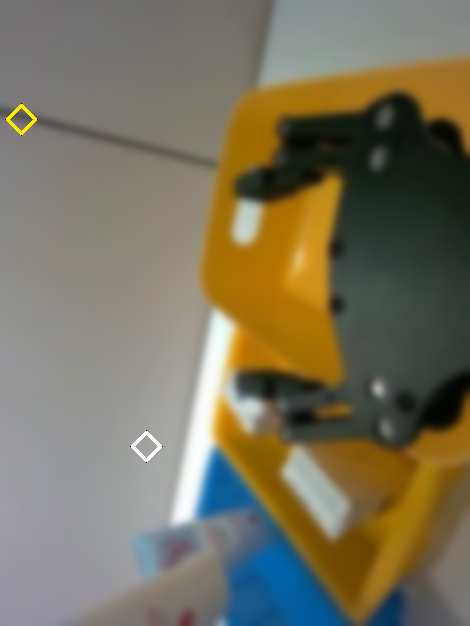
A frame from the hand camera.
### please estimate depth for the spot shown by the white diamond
62.4cm

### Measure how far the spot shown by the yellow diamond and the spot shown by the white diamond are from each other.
48.3cm

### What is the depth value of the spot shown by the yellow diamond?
38.9cm

